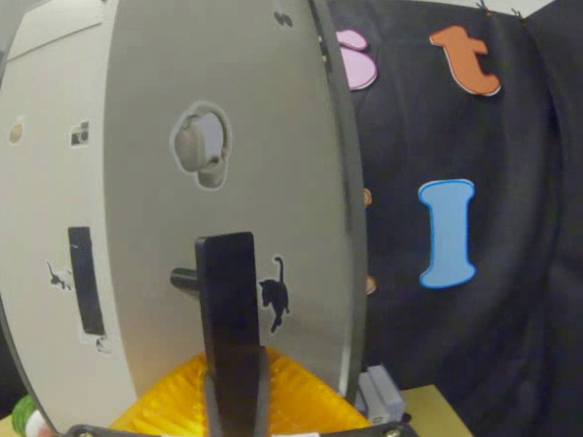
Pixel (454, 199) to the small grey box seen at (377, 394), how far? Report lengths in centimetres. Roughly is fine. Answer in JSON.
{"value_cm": 56}
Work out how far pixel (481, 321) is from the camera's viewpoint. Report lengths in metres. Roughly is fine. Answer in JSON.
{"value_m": 0.76}
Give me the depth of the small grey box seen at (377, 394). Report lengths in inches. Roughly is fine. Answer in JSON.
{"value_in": 18}
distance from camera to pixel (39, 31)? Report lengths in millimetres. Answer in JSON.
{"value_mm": 132}
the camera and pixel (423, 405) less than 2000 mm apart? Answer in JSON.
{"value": true}
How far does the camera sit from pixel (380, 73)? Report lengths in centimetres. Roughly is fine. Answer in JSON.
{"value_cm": 77}
